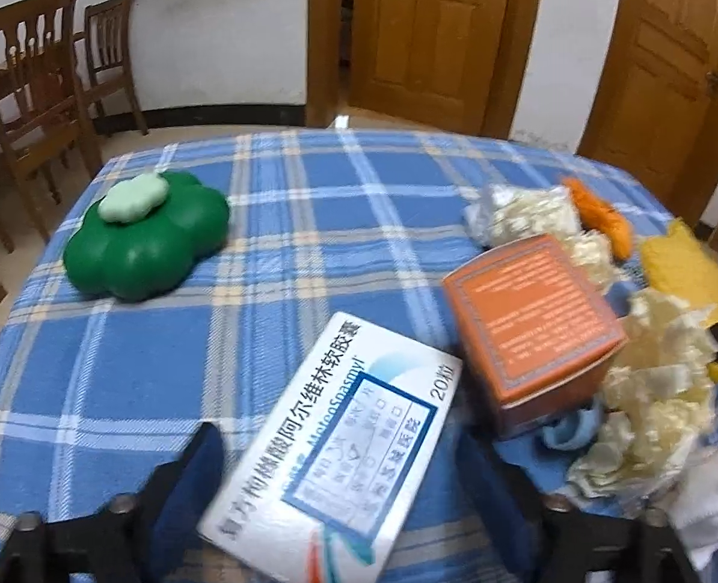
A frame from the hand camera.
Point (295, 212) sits 20.9 cm from the camera.
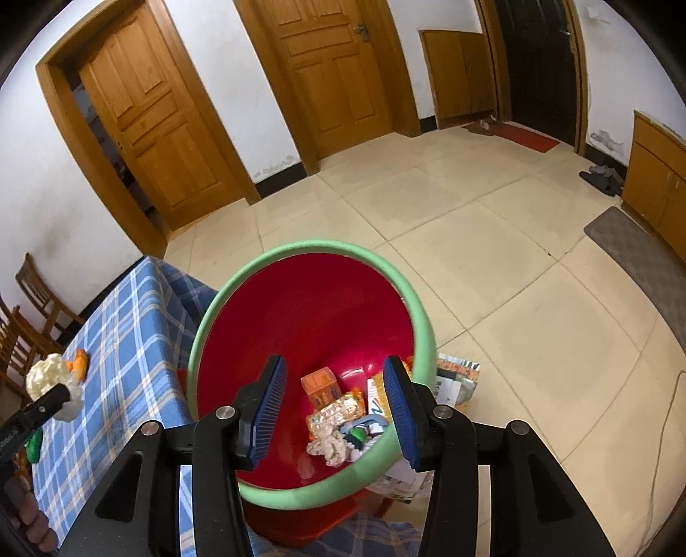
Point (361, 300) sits 31.2 cm from the camera.
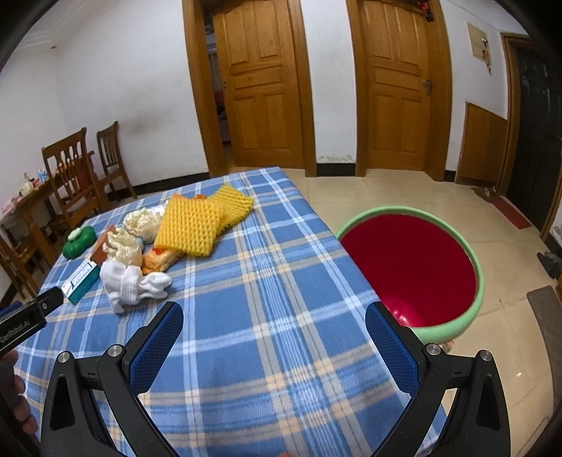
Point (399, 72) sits 129.1 cm from the camera.
